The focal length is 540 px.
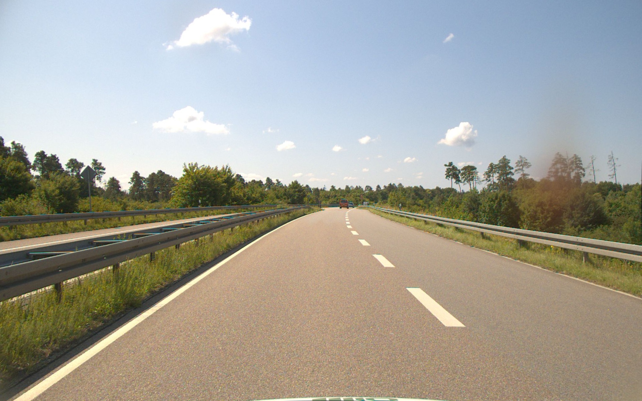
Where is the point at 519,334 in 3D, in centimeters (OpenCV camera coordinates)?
(221, 149, 616)

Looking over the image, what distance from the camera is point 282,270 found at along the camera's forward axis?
1180 centimetres

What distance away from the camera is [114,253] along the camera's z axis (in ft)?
25.4

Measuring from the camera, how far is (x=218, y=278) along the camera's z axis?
1043 cm

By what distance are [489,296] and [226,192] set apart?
198ft

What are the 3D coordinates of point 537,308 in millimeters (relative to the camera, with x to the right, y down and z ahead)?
(3129, 1572, 7990)

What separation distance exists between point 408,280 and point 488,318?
3.43 meters

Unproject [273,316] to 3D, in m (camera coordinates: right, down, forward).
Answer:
(-0.71, 1.53, 7.24)

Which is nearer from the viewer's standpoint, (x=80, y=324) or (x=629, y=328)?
(x=80, y=324)

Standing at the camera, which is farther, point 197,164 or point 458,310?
point 197,164

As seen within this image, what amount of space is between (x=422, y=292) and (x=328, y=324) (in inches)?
112

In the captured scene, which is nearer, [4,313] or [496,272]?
[4,313]

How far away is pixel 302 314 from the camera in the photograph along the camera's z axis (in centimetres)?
732

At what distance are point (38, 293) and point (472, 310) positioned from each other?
17.9 feet

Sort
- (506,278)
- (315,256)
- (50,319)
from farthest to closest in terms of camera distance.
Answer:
1. (315,256)
2. (506,278)
3. (50,319)

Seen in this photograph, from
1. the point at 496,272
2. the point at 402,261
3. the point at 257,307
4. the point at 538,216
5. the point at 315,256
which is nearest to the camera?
the point at 257,307

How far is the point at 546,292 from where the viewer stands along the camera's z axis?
949cm

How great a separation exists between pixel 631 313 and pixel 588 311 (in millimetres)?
576

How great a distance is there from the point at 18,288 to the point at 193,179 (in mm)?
56565

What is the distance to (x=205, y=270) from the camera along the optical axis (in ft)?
38.3

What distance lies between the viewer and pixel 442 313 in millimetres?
7492

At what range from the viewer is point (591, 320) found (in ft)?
23.6

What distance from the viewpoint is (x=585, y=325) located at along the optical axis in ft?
22.7
